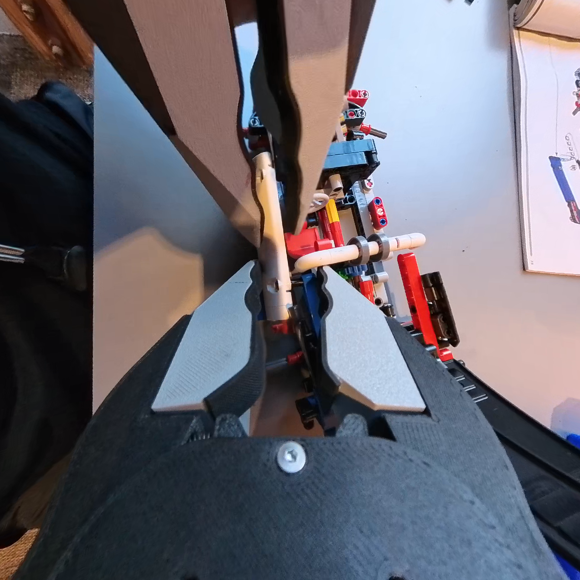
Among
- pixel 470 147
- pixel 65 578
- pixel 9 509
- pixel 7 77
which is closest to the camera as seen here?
pixel 65 578

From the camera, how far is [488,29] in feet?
0.792

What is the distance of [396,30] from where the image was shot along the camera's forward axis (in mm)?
223

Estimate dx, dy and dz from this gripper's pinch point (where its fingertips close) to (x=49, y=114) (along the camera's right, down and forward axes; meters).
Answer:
(-0.174, -0.113, 0.023)

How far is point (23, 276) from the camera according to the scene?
13.9 centimetres

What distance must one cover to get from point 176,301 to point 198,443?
0.137 metres

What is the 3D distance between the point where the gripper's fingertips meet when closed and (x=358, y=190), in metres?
0.089

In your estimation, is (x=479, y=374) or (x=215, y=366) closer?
(x=215, y=366)

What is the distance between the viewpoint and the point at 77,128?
0.181 m

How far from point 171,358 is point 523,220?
12.01 inches

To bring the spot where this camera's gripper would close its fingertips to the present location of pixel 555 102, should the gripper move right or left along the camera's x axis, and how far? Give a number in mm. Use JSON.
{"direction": "right", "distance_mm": 261}

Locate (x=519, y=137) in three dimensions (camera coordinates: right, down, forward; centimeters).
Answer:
(21.9, -14.5, 23.2)

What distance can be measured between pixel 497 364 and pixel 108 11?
0.296 metres

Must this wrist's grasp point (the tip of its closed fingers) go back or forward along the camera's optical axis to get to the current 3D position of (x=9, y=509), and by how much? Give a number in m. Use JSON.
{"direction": "forward", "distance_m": 0.020}

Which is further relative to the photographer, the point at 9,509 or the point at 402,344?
the point at 9,509

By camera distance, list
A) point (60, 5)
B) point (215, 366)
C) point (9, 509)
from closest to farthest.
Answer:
point (215, 366) → point (9, 509) → point (60, 5)

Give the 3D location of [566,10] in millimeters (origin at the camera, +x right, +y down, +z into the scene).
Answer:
(260, -262, 228)

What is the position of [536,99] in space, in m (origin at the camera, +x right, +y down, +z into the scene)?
(0.239, -0.185, 0.236)

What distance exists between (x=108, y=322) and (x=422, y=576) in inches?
7.53

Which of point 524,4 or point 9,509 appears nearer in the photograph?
point 9,509

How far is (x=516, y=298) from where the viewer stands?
21.7cm

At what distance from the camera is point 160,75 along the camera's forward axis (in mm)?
68

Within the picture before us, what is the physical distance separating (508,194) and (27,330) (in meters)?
0.382

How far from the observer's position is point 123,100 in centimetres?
17.8

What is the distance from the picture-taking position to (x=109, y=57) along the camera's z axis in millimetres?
62

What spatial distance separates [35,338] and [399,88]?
33.2cm

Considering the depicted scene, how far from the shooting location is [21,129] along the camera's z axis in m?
0.154
